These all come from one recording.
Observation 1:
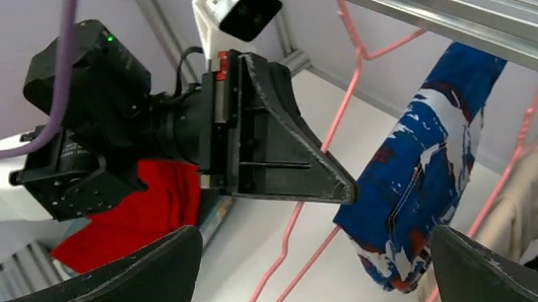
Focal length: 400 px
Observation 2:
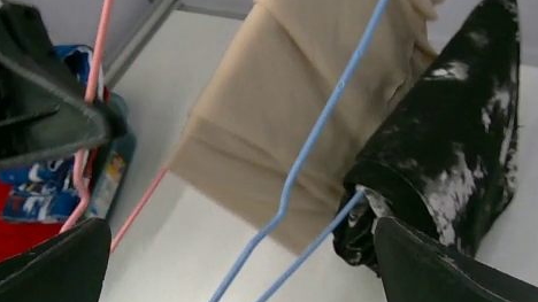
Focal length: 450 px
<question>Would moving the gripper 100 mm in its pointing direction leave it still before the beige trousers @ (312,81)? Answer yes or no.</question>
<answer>yes</answer>
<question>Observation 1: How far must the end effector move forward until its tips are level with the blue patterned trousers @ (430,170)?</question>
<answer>Approx. 177 mm.</answer>
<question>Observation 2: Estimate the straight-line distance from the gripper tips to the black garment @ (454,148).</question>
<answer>Around 209 mm to the black garment @ (454,148).</answer>
